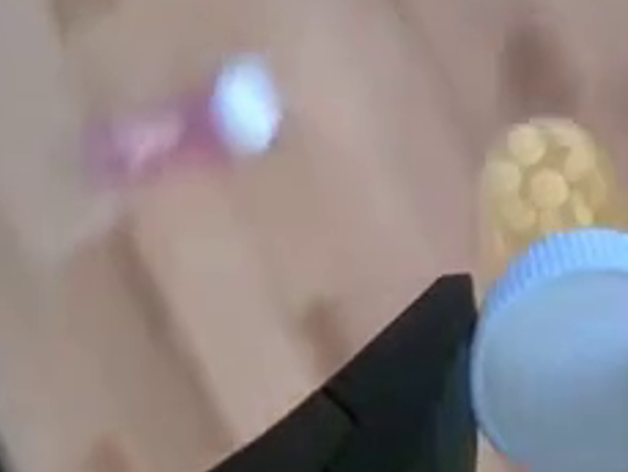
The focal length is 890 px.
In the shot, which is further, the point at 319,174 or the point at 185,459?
the point at 185,459

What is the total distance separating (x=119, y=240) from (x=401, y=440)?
28.3 cm

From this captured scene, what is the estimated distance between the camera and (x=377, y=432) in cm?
6.9

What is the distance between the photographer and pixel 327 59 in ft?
0.977

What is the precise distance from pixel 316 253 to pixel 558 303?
0.223 meters

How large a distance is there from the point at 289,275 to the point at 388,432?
24.7 cm

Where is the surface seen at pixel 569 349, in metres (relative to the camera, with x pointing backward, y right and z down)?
(-0.089, 0.026, 0.012)

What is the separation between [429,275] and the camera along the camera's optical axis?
295mm

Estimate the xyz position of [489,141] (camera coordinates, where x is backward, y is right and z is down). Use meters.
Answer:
(-0.280, 0.057, -0.030)

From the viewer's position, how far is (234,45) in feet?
1.019

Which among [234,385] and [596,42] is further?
[234,385]

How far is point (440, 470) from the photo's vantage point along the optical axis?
0.076 m

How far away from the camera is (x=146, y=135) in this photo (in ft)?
1.080

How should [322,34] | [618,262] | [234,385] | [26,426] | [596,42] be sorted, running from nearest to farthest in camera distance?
[618,262] < [596,42] < [322,34] < [234,385] < [26,426]

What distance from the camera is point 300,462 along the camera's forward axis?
0.214 ft

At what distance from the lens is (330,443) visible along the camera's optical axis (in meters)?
0.068

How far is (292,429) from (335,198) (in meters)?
0.235

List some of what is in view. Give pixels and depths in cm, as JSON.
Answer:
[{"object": "orange-yellow bottle", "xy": [588, 352], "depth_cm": 8.9}]
